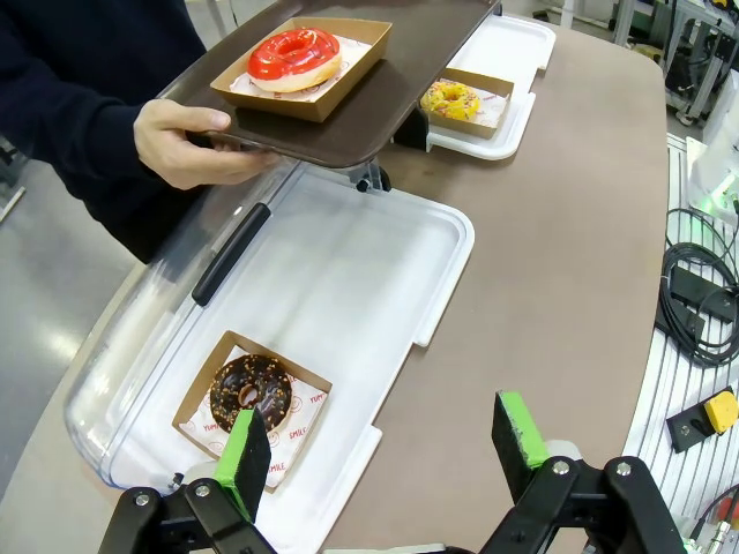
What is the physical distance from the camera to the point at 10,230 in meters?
2.02

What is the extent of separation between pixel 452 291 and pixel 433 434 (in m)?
0.16

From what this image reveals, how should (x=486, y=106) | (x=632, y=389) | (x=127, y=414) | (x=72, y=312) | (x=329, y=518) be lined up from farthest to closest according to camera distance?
(x=72, y=312)
(x=486, y=106)
(x=127, y=414)
(x=632, y=389)
(x=329, y=518)

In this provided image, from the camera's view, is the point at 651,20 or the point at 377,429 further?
the point at 651,20

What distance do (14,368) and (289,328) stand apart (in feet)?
6.66

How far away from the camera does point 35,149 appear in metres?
0.36

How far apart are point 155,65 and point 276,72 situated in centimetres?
31.1

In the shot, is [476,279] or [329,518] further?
[476,279]

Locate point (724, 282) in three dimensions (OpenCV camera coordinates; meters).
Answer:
(0.673, -0.001, 0.582)

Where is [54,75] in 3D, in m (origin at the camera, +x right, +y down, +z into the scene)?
(-0.398, -0.263, 0.374)

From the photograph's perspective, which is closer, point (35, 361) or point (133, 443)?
point (133, 443)

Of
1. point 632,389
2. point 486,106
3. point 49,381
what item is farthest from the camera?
point 49,381

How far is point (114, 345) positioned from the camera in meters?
0.47

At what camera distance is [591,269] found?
0.48 metres

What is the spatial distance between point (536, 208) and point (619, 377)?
0.25 metres

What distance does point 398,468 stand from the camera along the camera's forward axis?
0.40 meters

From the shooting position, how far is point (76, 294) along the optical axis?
5.526 ft

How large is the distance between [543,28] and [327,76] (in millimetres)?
661

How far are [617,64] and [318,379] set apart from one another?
0.84 meters

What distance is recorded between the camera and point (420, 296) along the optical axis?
0.48 meters

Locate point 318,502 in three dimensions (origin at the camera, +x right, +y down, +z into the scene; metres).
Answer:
(-0.050, 0.222, 0.381)

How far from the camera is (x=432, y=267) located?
497 millimetres

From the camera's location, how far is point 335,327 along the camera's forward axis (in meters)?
0.47
